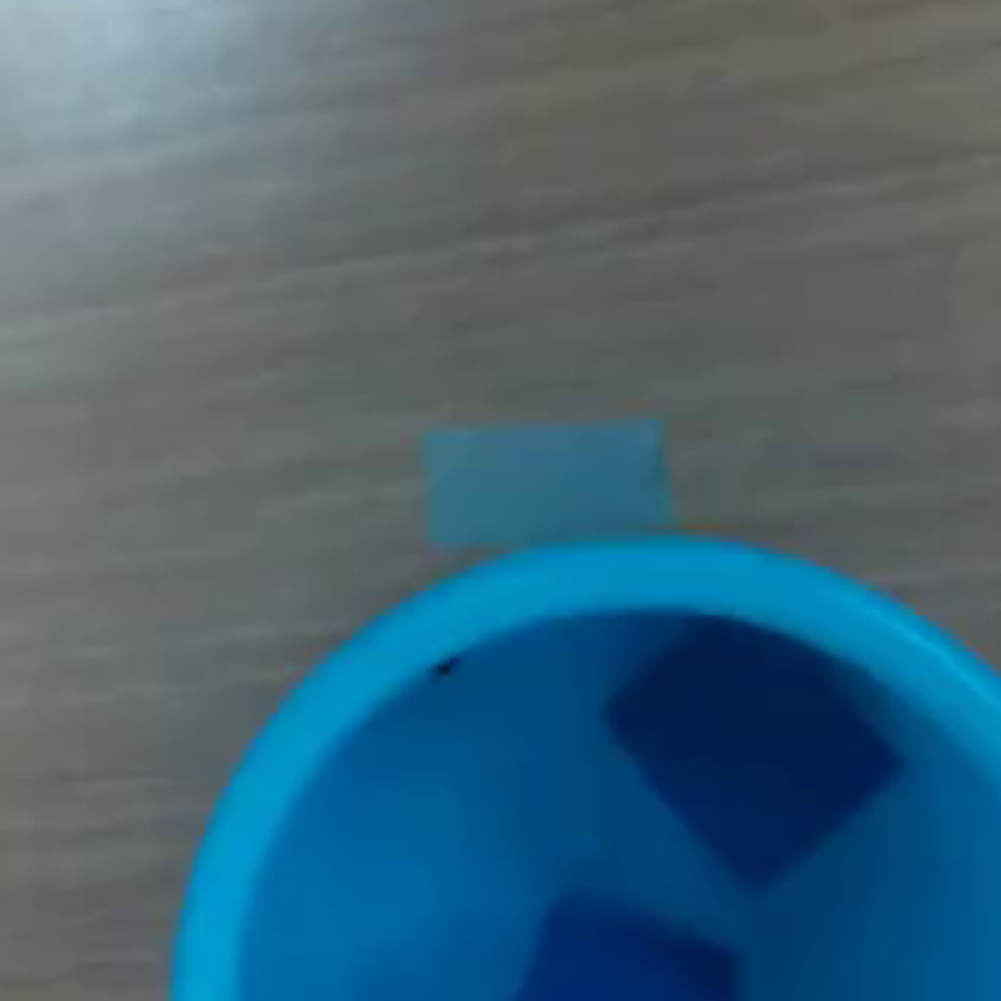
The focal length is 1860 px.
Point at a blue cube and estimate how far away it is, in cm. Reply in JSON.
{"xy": [742, 727], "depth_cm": 25.3}
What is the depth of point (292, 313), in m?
0.262
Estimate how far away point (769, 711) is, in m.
0.252
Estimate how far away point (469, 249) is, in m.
0.260
